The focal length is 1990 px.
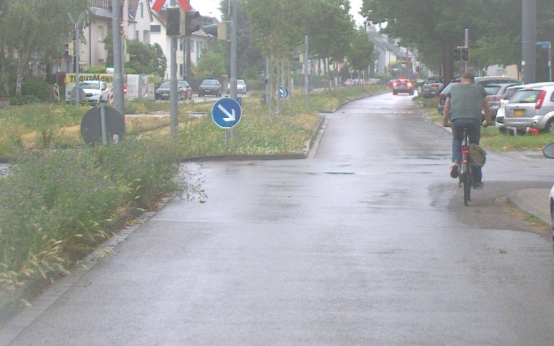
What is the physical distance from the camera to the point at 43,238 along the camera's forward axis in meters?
14.2

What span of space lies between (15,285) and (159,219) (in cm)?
820

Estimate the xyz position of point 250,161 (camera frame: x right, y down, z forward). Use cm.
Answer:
(-51, -23, 3917)

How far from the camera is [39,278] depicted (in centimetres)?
1395

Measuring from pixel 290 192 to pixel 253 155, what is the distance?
1394 mm

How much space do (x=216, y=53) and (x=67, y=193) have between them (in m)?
22.6

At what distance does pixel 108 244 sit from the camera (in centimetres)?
1694

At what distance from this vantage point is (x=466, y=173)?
83.6 feet

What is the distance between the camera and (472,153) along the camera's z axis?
25.8 m

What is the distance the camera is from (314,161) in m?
39.3

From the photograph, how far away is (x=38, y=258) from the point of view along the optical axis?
14.3 m

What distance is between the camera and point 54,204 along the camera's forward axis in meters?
14.2

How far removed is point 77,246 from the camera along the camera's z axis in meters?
16.2

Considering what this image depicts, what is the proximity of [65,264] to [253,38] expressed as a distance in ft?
97.4

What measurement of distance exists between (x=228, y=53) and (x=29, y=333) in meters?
26.9

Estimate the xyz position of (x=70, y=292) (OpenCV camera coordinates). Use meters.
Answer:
(-1.47, 0.84, 14.23)

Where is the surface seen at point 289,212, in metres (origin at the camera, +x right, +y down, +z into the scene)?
(0.25, 0.77, 39.34)
